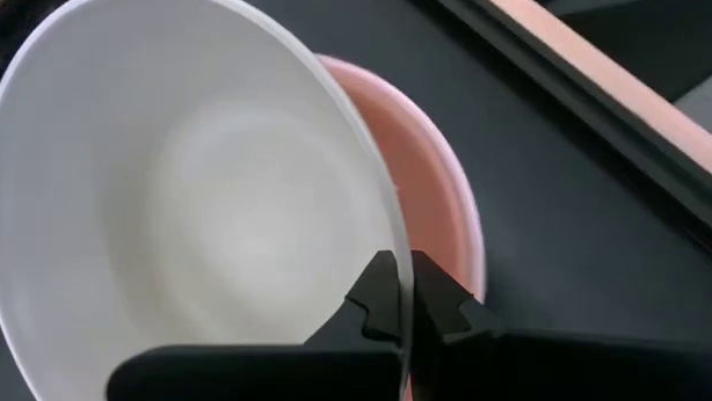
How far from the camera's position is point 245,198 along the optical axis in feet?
0.502

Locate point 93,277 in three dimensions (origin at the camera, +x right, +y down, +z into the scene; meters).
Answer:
(-0.114, 0.034, 0.161)

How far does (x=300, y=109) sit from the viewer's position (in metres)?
0.131

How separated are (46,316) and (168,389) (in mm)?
159

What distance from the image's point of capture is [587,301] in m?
0.224

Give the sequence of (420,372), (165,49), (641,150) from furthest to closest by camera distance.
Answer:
(641,150), (165,49), (420,372)

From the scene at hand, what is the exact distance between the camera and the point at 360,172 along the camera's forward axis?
0.127 m

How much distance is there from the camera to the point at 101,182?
0.160 m

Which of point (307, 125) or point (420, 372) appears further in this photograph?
point (307, 125)

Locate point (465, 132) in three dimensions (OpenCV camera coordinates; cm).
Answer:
(7.5, -4.6, 25.9)

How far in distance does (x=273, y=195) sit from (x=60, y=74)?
3.39 inches

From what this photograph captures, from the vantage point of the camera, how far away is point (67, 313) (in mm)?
153

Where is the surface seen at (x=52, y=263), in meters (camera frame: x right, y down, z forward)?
(-0.127, 0.026, 0.154)

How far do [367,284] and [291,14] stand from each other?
290mm

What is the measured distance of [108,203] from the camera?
6.40 inches

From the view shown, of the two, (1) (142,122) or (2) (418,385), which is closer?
(2) (418,385)

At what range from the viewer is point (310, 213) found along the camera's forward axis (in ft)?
0.473

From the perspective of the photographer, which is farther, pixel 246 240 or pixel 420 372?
pixel 246 240

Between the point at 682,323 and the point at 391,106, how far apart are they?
205 mm

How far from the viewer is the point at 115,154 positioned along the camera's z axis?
0.157 metres

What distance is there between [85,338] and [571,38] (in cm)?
29.4

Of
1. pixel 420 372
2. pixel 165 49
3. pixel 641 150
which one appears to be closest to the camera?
pixel 420 372
